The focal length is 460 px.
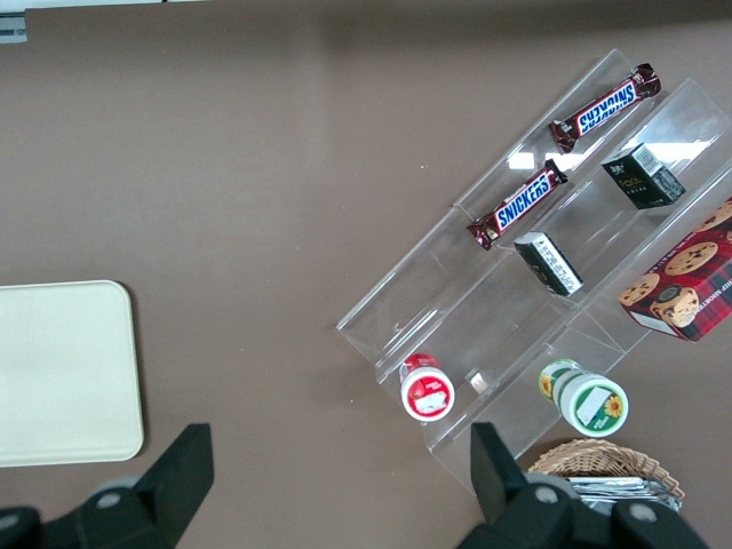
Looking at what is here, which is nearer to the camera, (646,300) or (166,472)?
(166,472)

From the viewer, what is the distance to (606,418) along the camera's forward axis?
0.381m

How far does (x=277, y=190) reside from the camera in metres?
0.612

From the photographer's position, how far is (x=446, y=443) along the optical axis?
526 mm

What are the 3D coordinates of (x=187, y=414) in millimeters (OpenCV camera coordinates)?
(-258, 200, 633)

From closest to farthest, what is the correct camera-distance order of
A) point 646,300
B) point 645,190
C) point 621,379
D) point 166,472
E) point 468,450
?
point 166,472 → point 646,300 → point 645,190 → point 468,450 → point 621,379

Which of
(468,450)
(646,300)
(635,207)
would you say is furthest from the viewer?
(635,207)

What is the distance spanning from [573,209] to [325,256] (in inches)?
13.28

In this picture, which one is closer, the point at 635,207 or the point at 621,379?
the point at 635,207

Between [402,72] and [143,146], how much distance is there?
357mm

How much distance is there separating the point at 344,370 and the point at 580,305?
315mm

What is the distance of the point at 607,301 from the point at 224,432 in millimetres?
521

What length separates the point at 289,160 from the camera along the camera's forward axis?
23.99 inches

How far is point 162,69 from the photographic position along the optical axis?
1.961 feet

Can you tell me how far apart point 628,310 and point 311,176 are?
41.1 centimetres

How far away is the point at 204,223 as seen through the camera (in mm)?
615

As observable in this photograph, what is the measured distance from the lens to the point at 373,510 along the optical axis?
0.648 metres

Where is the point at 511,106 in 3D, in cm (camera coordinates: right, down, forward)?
(18.6, -22.1, 61.1)

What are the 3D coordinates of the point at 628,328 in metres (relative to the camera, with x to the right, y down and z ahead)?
(0.293, 0.066, 0.524)

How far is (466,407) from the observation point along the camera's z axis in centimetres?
55.1

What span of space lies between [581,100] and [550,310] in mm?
284

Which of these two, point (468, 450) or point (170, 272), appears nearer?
point (468, 450)

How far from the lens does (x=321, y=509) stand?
2.121ft
